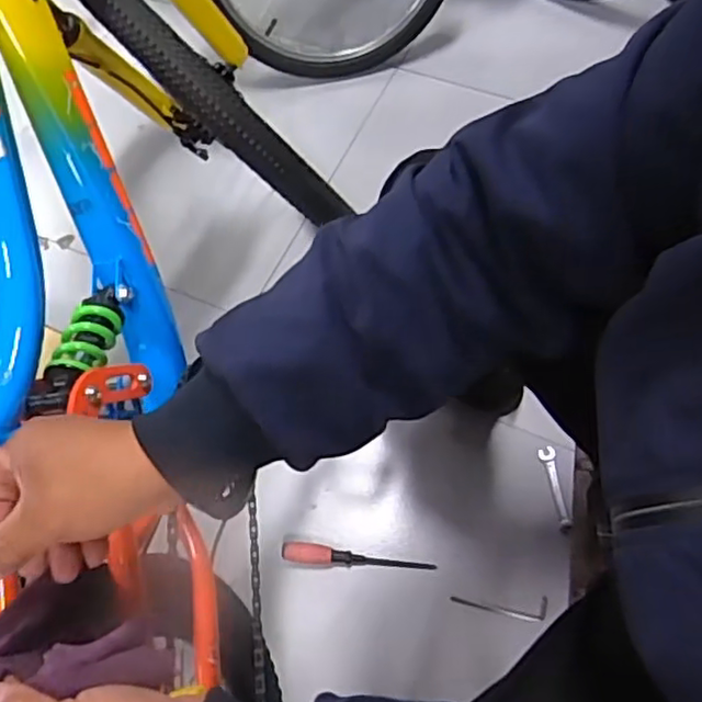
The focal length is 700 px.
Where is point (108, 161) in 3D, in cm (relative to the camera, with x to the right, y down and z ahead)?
(-21.7, -16.9, 62.2)

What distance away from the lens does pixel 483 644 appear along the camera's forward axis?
0.86 m

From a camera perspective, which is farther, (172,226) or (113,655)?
(172,226)

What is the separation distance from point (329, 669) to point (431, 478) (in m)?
0.28

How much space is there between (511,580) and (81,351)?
61.6 centimetres

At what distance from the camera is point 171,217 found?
3.917 feet

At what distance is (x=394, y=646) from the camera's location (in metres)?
0.86

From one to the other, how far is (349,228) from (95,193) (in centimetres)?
31.5

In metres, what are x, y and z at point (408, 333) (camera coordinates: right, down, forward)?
(0.033, -0.010, 0.399)

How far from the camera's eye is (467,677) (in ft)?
2.75

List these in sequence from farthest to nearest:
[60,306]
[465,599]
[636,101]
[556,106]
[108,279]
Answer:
[60,306], [465,599], [108,279], [556,106], [636,101]

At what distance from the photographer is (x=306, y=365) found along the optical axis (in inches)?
14.97

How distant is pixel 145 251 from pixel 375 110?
75.8cm

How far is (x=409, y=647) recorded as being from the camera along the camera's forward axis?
0.86m

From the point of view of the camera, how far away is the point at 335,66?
4.307ft

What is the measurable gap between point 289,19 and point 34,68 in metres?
0.83

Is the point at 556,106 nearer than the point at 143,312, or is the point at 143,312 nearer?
the point at 556,106

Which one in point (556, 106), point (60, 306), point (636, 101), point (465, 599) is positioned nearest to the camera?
point (636, 101)

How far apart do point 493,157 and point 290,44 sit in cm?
111.8

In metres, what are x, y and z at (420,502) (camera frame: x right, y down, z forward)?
(0.096, 0.210, 0.963)

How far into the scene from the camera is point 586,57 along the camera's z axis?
1.27 meters

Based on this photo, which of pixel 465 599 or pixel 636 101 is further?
pixel 465 599

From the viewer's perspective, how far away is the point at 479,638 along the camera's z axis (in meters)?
0.86
